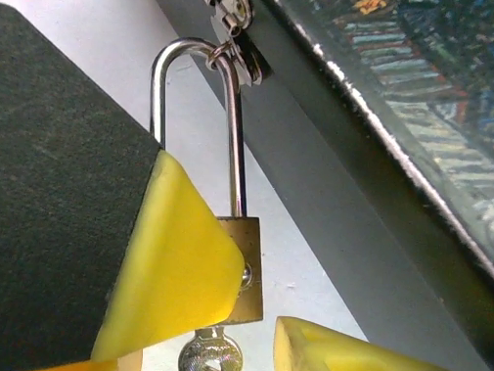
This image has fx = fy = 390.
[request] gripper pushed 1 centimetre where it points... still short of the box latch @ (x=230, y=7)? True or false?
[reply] true
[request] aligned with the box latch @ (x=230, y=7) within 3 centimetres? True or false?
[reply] false
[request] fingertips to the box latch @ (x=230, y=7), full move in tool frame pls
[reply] right by 0.5 centimetres, up by 7.2 centimetres, forward by 3.2 centimetres
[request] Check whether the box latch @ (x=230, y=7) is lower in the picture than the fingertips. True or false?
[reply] false
